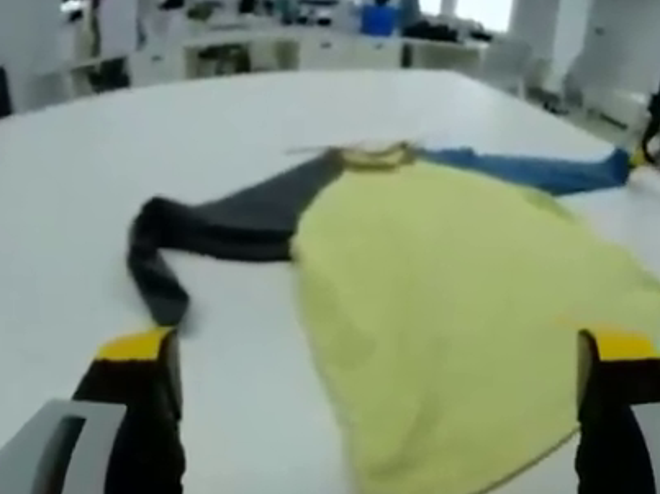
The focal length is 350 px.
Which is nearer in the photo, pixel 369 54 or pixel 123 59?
pixel 123 59

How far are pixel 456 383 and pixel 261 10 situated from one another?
615.1 centimetres

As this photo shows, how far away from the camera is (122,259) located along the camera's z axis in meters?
0.305

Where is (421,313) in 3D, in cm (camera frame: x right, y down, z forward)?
(7.0, 5.3, 26.3)

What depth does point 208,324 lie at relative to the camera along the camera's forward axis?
0.255 m

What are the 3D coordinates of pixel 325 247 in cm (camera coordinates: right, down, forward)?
(-0.5, 0.1, 32.3)

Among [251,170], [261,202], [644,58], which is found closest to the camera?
[261,202]

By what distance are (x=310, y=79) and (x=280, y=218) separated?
0.706 m

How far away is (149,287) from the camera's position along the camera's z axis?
26.1 centimetres

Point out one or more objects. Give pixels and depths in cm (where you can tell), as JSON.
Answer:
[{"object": "grey sleeve", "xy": [207, 233], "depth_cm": 32.1}, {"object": "big white round-edged table", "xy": [2, 246]}, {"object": "blue sleeve", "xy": [534, 167], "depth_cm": 47.2}]

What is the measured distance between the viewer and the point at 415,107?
0.714 meters

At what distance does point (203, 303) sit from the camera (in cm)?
27.2

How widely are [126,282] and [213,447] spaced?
0.175 meters

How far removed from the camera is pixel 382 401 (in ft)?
0.679

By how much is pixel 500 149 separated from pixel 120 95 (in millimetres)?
986

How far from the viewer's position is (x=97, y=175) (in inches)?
17.25

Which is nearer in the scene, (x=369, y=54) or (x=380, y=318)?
(x=380, y=318)

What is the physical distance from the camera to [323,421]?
0.650ft
